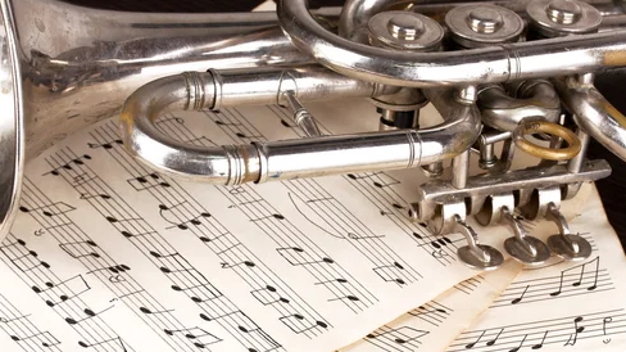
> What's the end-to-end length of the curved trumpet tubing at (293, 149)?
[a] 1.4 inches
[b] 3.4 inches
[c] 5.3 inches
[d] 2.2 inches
c
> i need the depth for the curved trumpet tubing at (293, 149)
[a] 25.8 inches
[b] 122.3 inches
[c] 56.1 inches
a
